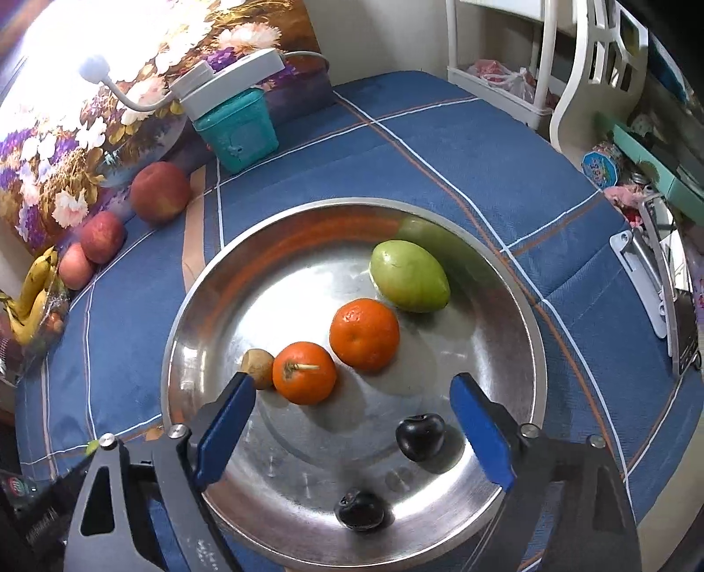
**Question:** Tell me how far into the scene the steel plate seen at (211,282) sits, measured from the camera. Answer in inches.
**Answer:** 6.9in

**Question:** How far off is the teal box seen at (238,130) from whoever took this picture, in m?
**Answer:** 0.227m

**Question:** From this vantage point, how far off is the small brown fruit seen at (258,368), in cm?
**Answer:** 15.1cm

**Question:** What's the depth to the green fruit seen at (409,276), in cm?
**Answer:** 14.5cm

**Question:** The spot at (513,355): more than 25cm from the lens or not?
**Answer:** No

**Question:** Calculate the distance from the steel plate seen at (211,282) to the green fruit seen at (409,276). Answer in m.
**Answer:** 0.135m

